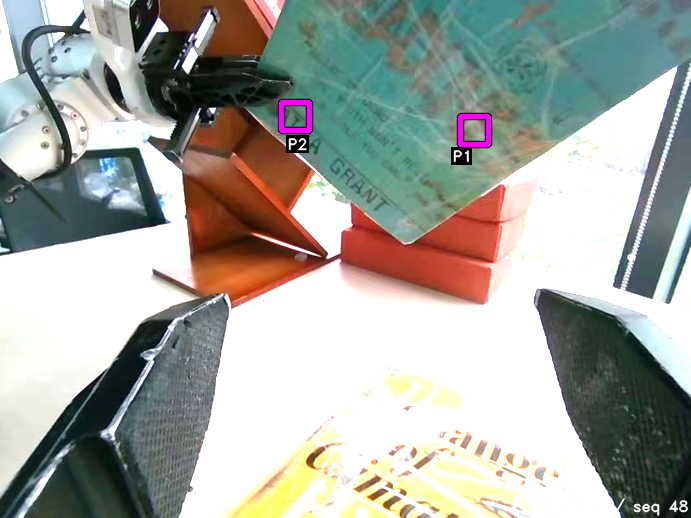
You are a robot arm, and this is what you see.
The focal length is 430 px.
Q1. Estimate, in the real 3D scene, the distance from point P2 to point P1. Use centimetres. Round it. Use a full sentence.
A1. distance from point P2 to point P1 is roughly 14 cm

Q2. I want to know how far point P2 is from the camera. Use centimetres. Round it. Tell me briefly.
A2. Measured from the camera, point P2 is 33 cm away.

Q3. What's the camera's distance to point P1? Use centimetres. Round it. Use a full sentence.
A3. The picture puts point P1 at a depth of 29 cm.

